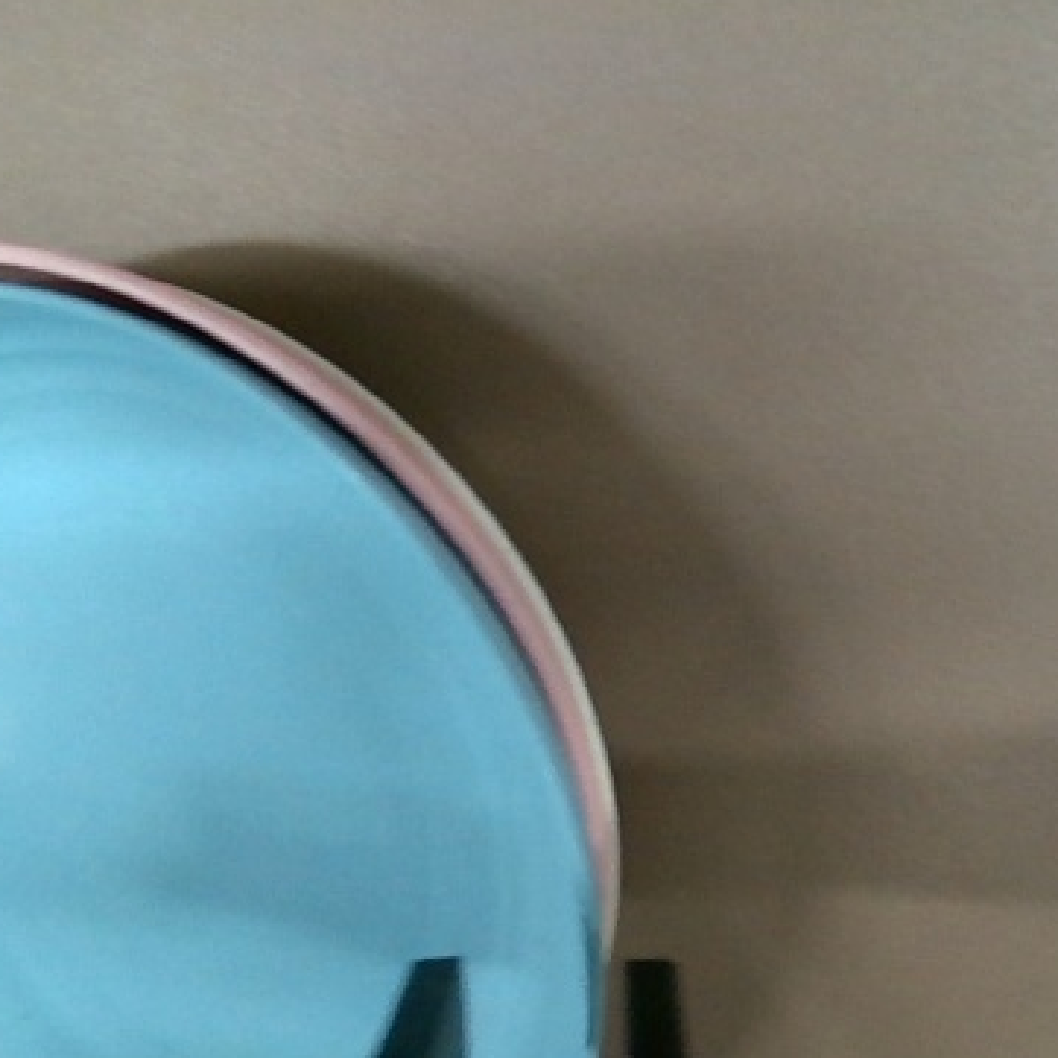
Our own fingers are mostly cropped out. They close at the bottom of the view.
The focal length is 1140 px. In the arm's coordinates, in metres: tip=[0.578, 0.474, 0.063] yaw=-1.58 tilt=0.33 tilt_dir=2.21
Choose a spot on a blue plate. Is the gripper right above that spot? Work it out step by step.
Blue plate: at (106, 729)
Spot straight below the gripper: (649, 799)
Gap right in the image ≈ -0.110 m
Gap up in the image ≈ 0.012 m
Image right, in the arm's axes = (cos(yaw), sin(yaw)) = (cos(-1.58), sin(-1.58)) = (-0.009, -1.000)
Image up, in the arm's axes = (-sin(yaw), cos(yaw)) = (1.000, -0.009)
Move = gap right × image right + gap up × image up = -0.110 × (-0.009, -1.000) + 0.012 × (1.000, -0.009) = (0.013, 0.110) m
Goal = tip + move = (0.578, 0.474) + (0.013, 0.110) = (0.591, 0.584) m
Length of the move = √(0.013² + 0.110²) = 0.111 m
Lined up (within 0.02 m)? 0.111 ≥ 0.02, so no
